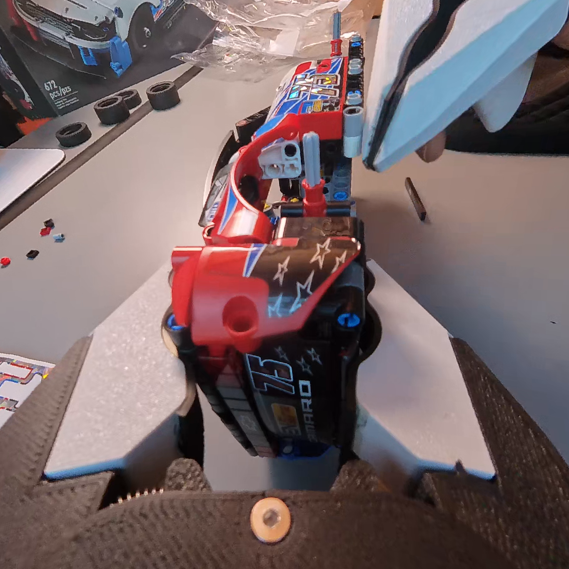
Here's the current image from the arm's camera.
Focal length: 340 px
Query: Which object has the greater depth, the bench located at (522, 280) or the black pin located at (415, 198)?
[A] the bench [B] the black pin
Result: B
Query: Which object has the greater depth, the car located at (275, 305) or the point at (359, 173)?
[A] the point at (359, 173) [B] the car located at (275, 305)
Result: A
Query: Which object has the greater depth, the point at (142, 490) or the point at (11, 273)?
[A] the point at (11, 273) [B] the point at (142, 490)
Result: A
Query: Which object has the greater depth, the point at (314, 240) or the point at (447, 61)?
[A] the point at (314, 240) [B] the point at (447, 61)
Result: B
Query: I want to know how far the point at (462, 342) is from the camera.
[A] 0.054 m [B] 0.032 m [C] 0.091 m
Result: C
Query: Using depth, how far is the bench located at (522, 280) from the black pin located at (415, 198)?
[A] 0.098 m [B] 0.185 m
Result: A
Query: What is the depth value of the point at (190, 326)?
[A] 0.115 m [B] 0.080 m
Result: B
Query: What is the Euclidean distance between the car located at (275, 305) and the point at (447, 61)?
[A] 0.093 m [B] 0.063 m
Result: A
